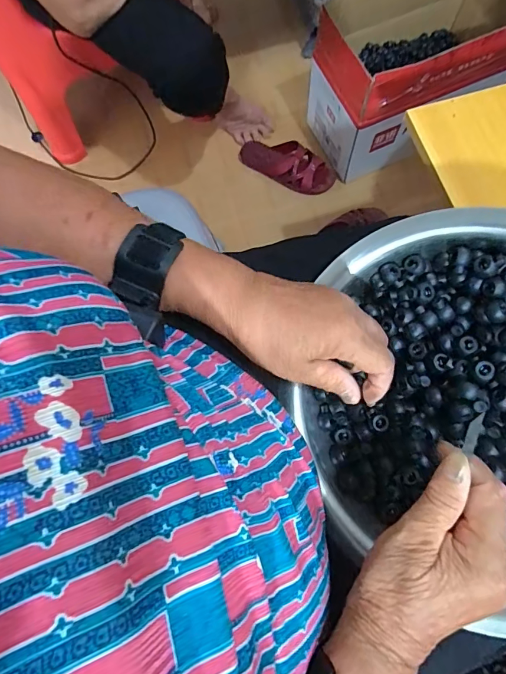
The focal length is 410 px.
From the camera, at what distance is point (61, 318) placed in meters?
0.19

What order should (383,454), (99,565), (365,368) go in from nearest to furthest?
(99,565), (365,368), (383,454)

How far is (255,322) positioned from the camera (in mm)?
286

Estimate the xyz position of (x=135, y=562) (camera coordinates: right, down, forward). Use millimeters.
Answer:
(-43, 83, 170)

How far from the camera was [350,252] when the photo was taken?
347 mm

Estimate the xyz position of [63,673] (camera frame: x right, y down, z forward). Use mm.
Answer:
(-58, 103, 146)

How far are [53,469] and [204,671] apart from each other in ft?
0.32

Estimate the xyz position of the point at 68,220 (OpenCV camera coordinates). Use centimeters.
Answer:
(-12.1, -7.8, 27.3)

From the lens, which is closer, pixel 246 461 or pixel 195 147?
pixel 246 461

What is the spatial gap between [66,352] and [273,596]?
0.552ft

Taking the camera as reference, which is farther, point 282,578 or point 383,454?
point 383,454

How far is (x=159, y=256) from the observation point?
0.28m

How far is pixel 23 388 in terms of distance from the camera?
0.534ft

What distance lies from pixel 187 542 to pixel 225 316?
0.14 m

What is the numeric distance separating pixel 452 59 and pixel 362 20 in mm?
237

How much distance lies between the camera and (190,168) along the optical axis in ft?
3.23

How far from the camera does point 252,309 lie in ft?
0.94

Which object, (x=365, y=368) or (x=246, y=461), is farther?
(x=365, y=368)

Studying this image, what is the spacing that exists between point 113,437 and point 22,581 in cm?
5.3

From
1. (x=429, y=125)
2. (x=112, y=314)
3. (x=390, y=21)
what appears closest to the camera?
(x=112, y=314)

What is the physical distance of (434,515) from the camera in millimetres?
248

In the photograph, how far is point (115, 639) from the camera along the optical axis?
0.15 m

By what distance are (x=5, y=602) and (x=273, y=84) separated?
3.715 ft
